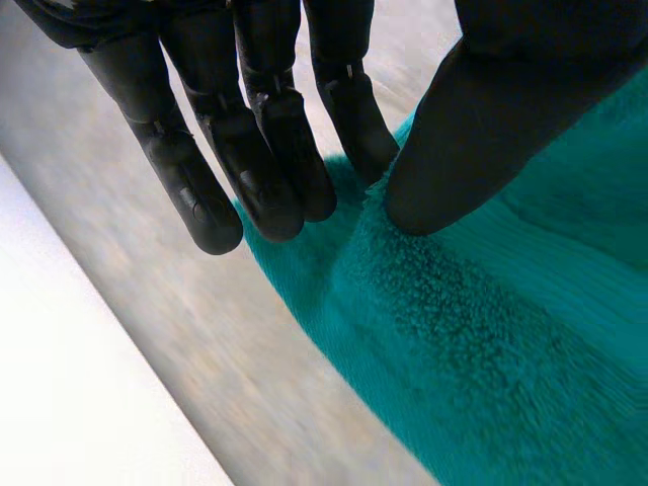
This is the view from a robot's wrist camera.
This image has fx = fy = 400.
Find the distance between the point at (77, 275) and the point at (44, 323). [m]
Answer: 0.099
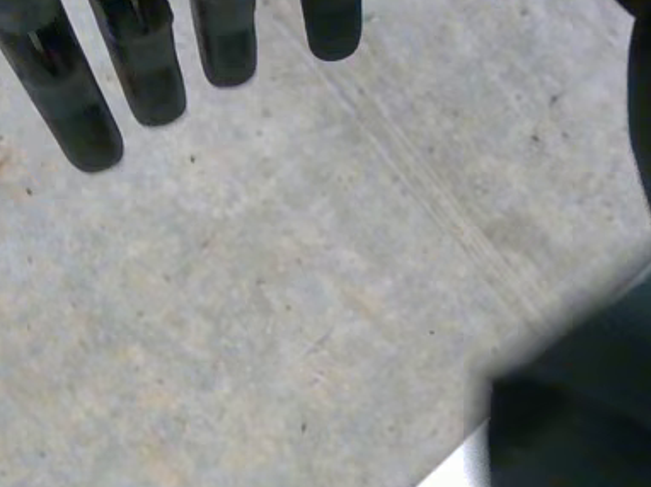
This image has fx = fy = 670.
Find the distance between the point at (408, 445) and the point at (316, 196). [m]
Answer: 0.217
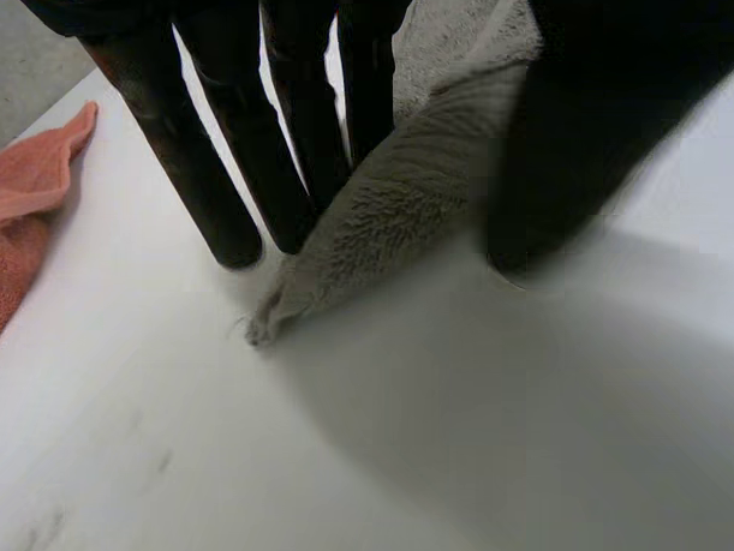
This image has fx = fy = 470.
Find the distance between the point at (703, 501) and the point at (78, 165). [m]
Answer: 0.380
